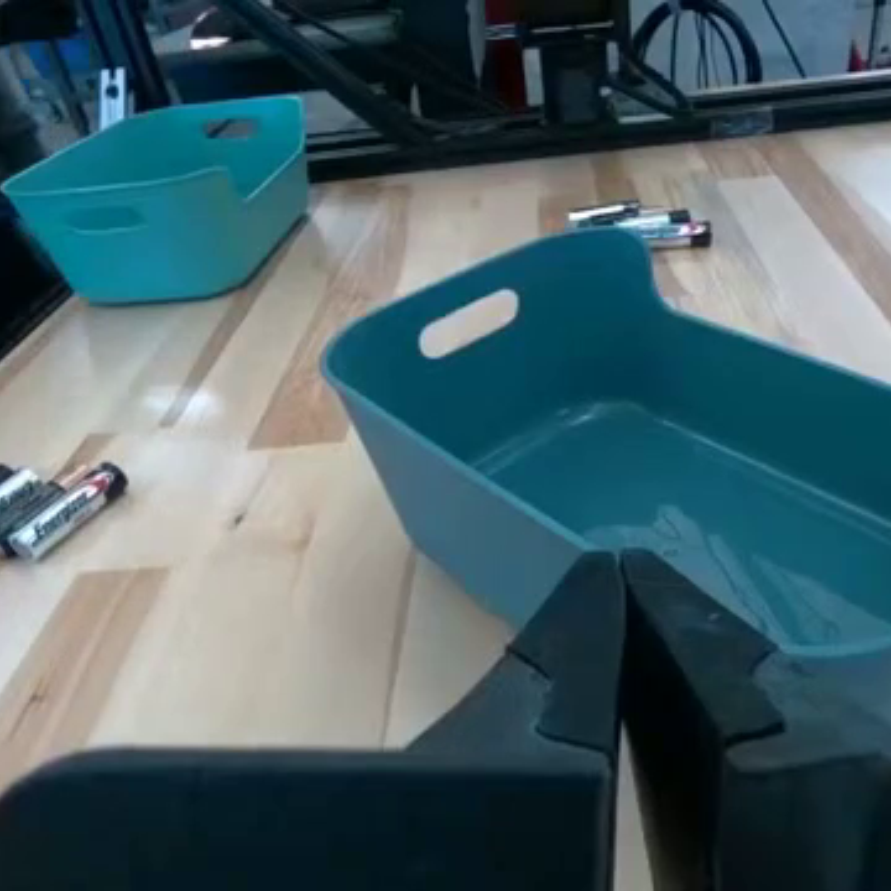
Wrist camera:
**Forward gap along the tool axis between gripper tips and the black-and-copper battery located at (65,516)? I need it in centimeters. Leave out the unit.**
19.8

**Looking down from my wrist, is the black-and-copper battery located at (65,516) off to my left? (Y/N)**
Y

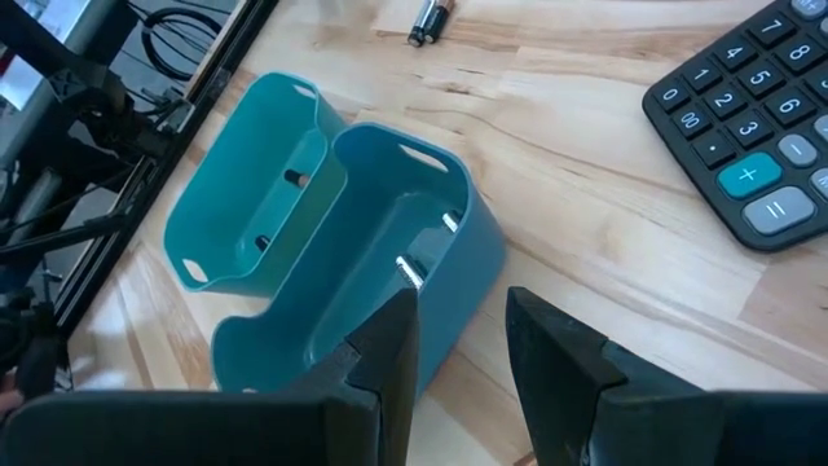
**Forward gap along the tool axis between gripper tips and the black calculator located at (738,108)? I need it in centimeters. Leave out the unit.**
12.6

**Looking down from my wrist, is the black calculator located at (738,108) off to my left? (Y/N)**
N

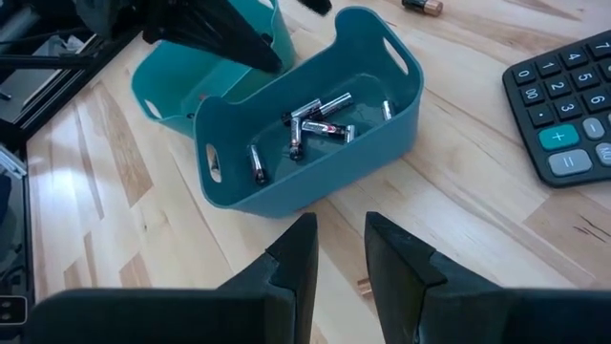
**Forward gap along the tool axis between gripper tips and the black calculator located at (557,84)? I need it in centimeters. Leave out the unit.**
15.6

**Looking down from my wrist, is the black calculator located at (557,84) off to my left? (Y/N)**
N

